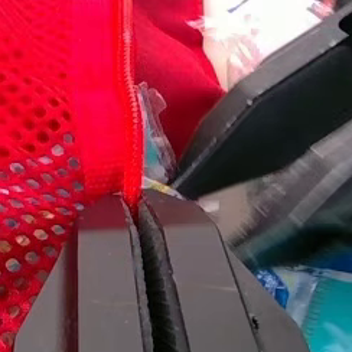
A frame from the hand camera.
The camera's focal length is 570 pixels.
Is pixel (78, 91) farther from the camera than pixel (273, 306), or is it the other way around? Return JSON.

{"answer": "pixel (78, 91)"}

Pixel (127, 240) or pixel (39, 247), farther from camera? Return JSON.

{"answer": "pixel (39, 247)"}

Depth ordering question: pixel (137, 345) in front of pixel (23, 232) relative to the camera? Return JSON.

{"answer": true}

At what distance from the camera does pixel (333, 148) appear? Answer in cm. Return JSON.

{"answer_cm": 10.8}

